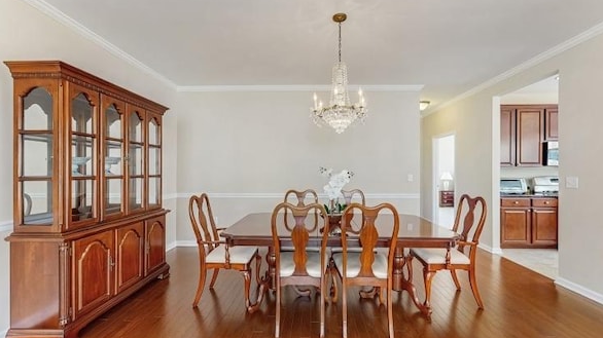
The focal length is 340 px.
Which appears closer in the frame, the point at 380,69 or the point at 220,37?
the point at 220,37

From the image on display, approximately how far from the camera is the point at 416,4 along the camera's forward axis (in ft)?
8.84

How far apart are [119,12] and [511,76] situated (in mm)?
4669

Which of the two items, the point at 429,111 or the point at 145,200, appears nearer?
the point at 145,200

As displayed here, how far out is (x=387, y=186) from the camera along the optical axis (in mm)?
5333

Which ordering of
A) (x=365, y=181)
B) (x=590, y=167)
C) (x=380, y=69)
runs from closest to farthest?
1. (x=590, y=167)
2. (x=380, y=69)
3. (x=365, y=181)

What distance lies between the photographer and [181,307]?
3065mm

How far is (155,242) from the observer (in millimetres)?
3701

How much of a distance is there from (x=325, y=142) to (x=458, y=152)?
8.46 ft

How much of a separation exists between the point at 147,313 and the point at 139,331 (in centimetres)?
32

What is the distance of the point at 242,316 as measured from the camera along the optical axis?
113 inches

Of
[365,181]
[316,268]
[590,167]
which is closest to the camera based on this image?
[316,268]

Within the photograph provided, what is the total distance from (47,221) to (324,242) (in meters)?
1.97

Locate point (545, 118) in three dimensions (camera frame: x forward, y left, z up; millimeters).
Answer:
(5416, -4007, 826)

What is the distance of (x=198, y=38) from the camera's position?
11.3 feet

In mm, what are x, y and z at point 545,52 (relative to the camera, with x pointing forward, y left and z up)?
(3780, -2795, 1329)

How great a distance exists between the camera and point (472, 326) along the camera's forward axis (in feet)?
8.72

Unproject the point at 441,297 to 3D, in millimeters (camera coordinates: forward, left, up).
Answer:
(3263, -1381, -1264)

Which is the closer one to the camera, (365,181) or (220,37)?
(220,37)

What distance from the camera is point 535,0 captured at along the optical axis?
2.63 meters

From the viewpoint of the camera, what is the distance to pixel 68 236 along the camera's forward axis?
2.38 metres

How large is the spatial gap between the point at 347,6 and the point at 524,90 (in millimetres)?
3959

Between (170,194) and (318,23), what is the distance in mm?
3516
